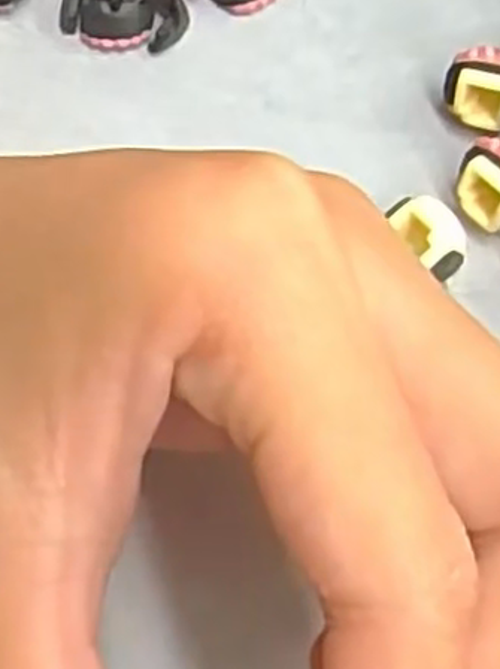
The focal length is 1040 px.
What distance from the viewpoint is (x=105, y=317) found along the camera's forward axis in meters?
0.11

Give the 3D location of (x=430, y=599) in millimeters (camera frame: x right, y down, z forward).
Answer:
(18, 26, 106)

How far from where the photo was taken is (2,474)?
0.12m

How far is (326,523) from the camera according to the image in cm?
10.7

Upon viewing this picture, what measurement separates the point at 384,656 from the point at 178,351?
3.7cm

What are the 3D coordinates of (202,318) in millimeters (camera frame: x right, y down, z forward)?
(-5, -2, 107)

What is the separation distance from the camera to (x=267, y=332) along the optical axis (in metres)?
0.11

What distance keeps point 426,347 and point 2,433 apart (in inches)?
1.91

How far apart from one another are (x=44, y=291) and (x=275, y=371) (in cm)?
2.7

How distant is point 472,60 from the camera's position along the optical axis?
195 mm

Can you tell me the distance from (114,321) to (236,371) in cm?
1.4

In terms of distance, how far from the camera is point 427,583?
4.18 inches

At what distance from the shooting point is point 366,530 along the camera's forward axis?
106 mm

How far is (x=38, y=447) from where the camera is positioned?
116 millimetres

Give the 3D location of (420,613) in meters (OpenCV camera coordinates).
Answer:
(0.017, 0.027, 0.106)

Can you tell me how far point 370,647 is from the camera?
0.11 meters
